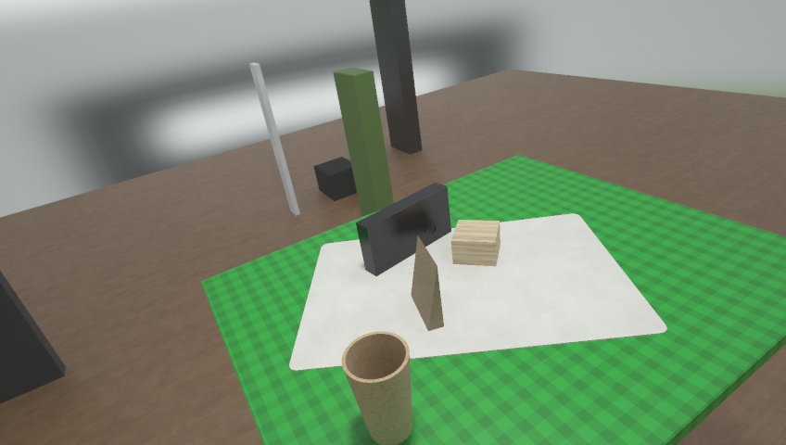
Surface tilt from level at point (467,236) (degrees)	1°
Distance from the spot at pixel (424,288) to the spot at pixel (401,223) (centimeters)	17.5 centimetres
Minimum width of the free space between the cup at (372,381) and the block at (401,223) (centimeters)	28.4 centimetres
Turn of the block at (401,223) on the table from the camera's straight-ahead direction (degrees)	54°
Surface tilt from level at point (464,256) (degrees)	90°
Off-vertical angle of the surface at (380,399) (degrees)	5°
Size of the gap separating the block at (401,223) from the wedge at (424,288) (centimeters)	9.2 centimetres
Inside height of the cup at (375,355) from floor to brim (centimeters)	11.4 centimetres
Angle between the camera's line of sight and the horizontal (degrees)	28°
